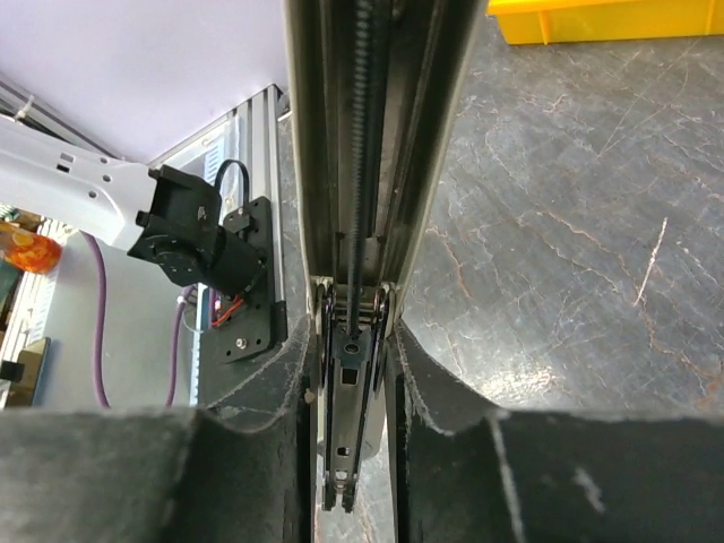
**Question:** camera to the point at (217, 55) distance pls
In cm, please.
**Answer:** 60.8

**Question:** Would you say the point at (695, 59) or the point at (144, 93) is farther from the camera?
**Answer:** point at (144, 93)

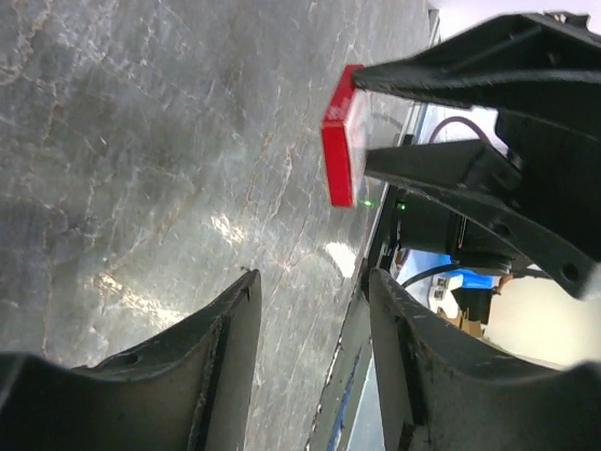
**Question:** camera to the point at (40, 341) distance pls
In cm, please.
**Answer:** 12.4

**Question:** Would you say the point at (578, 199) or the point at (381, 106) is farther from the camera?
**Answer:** point at (381, 106)

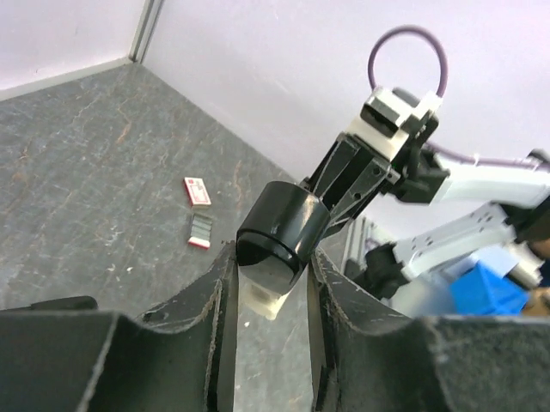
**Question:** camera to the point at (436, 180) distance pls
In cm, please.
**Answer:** 45.2

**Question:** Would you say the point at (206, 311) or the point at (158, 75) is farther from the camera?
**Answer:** point at (158, 75)

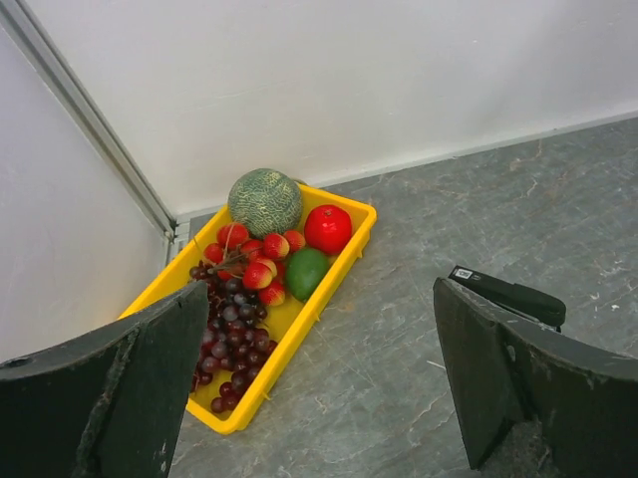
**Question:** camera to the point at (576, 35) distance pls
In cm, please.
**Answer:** 62.5

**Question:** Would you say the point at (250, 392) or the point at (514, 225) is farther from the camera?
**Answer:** point at (514, 225)

